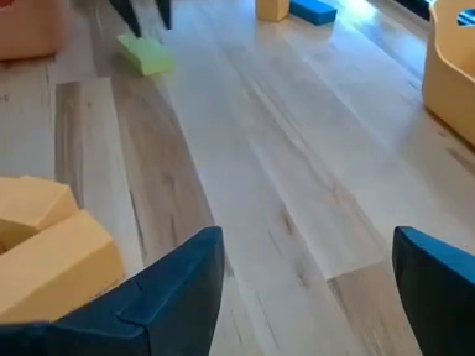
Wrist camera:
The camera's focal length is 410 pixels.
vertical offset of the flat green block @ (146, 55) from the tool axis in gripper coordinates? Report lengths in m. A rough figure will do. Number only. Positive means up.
0.03
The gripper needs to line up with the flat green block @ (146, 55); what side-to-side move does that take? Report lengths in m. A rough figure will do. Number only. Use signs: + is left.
0.13
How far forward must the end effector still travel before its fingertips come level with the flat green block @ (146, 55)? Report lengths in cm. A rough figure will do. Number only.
29
